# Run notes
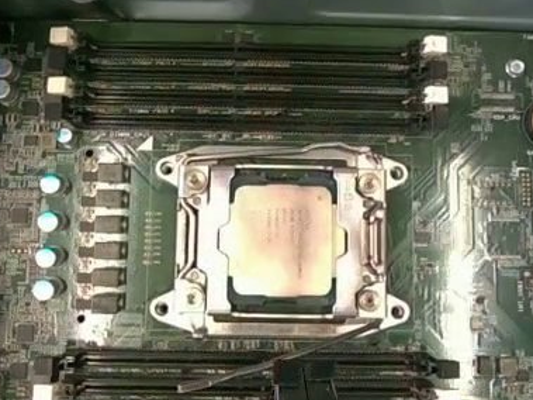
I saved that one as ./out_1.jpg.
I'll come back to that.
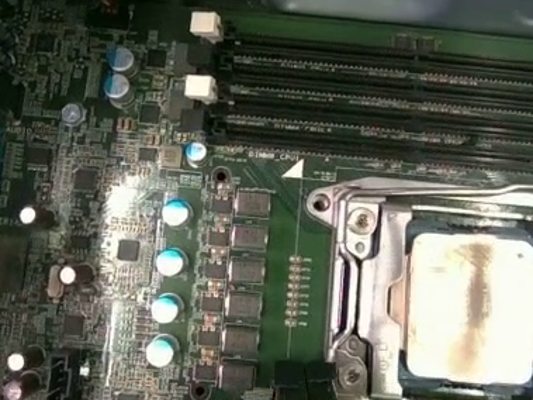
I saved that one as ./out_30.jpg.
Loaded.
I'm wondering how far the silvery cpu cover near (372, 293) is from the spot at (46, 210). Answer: 0.10 m.
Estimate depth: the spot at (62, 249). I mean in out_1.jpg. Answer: 0.22 m.
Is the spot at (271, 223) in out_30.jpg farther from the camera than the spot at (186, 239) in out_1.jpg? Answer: No.
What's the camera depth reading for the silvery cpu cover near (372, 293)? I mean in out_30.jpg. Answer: 0.17 m.
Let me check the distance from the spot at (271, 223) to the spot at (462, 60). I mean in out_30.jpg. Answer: 0.08 m.
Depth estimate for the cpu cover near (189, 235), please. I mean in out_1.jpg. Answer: 0.22 m.
